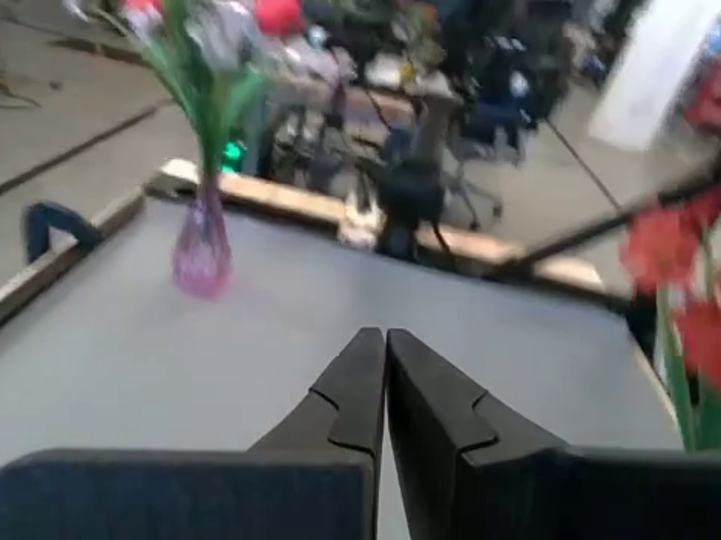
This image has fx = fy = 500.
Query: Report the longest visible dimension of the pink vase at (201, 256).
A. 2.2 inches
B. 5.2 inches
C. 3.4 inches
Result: B
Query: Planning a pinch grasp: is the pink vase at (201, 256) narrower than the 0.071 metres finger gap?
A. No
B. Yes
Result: B
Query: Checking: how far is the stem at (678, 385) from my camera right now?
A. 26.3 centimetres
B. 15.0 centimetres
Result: A
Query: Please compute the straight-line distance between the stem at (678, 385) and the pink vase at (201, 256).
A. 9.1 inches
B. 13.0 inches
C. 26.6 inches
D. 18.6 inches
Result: D
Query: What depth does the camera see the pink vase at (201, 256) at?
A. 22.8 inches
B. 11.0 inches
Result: A
